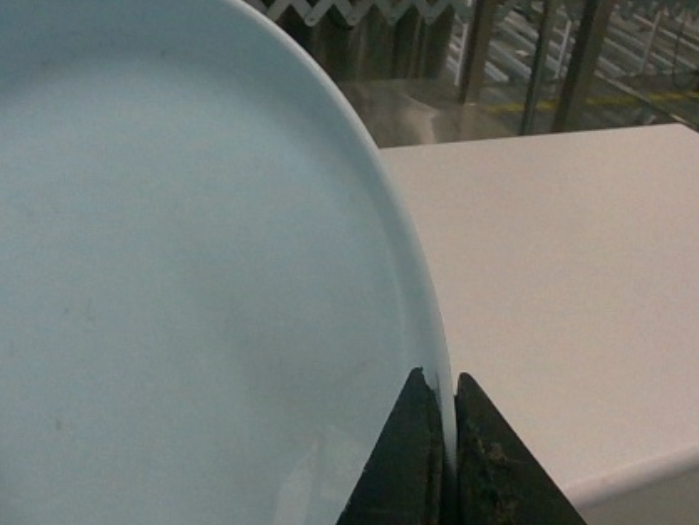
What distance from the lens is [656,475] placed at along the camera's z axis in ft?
1.446

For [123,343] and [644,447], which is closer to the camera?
[123,343]

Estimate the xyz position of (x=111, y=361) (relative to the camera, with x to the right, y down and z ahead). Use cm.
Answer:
(-4.7, 1.9, 13.5)

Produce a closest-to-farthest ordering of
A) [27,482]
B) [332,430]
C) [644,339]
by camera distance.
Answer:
[332,430] → [27,482] → [644,339]

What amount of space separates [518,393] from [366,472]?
437 mm

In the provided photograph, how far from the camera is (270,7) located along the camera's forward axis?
1.662 metres

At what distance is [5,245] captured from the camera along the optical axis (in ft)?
0.487

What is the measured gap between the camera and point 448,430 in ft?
0.281

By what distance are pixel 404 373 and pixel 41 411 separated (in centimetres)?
8.2

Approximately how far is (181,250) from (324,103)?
44mm

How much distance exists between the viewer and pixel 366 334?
0.353ft

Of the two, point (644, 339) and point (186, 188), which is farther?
point (644, 339)

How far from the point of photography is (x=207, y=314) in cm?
12.9

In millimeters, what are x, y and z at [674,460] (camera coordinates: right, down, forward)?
(218, 133, 447)

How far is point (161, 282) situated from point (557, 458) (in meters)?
0.373

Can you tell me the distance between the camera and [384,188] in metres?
0.096

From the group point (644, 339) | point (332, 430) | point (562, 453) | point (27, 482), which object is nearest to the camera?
point (332, 430)

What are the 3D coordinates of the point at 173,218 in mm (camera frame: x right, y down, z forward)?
(-35, -9, 134)

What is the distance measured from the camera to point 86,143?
5.64 inches

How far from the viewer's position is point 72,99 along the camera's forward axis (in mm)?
145

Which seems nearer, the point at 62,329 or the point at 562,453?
the point at 62,329

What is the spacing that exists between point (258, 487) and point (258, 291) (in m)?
0.034
